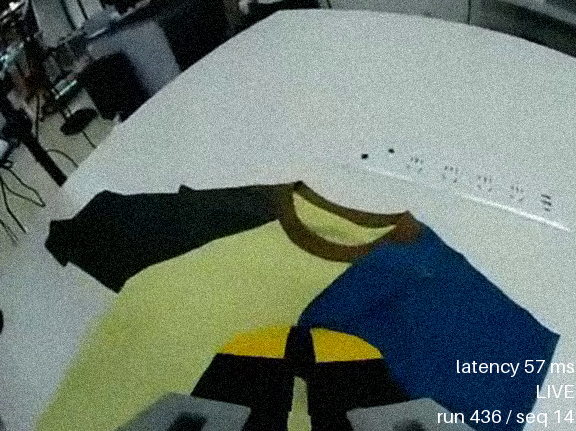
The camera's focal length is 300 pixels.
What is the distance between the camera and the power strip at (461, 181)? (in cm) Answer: I'd estimate 28.3 cm.
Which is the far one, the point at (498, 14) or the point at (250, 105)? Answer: The point at (498, 14) is further away.
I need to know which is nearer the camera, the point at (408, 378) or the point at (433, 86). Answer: The point at (408, 378) is the nearer one.
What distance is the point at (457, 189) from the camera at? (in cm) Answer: Roughly 27.9 cm from the viewpoint.
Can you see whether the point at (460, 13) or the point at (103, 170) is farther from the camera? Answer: It's the point at (460, 13).
